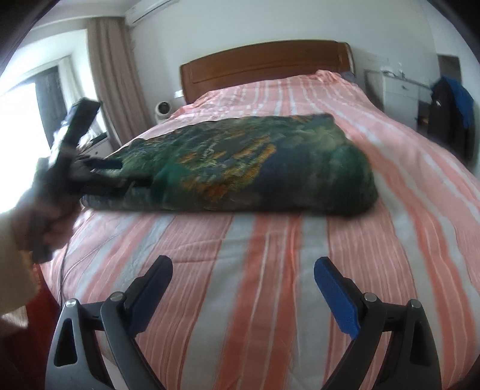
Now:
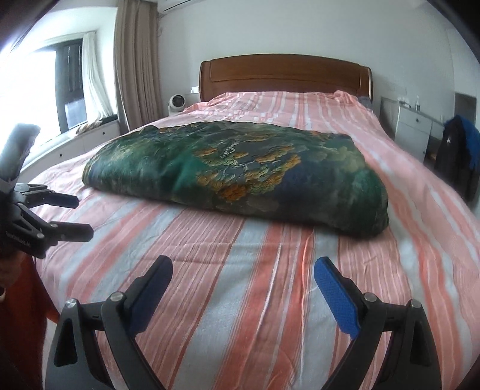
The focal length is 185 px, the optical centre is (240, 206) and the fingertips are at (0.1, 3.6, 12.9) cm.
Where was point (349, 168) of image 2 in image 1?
[326, 148]
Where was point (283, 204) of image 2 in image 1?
[264, 194]
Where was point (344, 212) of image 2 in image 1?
[326, 192]
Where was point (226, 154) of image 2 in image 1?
[206, 156]
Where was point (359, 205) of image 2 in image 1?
[341, 183]
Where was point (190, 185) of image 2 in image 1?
[177, 192]
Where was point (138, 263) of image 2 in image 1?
[140, 271]
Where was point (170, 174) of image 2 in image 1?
[158, 184]
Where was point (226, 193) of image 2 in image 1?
[210, 193]
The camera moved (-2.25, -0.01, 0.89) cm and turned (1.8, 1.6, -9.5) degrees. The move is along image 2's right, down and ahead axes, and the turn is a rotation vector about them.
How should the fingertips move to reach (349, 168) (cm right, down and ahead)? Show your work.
Match in image 1: (326, 148)
Lens distortion: too large to triangulate
Depth by eye ≈ 18.1 cm
Right of the camera ≈ 12.4 cm
Down from the camera ≈ -4.3 cm
Offset = (right, down, depth) - fingertips = (12.4, -4.3, 18.1) - (0.1, 3.6, 12.9) = (12.3, -7.9, 5.2) cm
If I closed now, would that point be between the fingertips? no
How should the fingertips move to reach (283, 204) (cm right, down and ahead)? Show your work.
Match in image 1: (264, 194)
Lens distortion: small
Without the rotation = (264, 194) rotated by (-1.8, -1.6, 9.5) degrees = (260, 204)
Disparity in x = 260 - 283 = -23 px
Pixels from centre = 260 - 240 = 20 px
Depth = (focal length * move right - pixels from centre * move ahead) / disparity = (185 * (-2.25) - 20 * 0.89) / (-23) = (-416.25 - 17.8) / (-23) = -434.05 / (-23) = 18.9 cm
Right of the camera = (x - centre x) * depth / focal length = (283 - 240) * 18.9 / 185 = 4.4 cm
Down from the camera = (y - centre y) * depth / focal length = (204 - 206) * 18.9 / 185 = -0.2 cm
Offset = (right, down, depth) - fingertips = (4.4, -0.2, 18.9) - (0.1, 3.6, 12.9) = (4.3, -3.8, 6.0) cm
If I closed now, would that point be between the fingertips? no
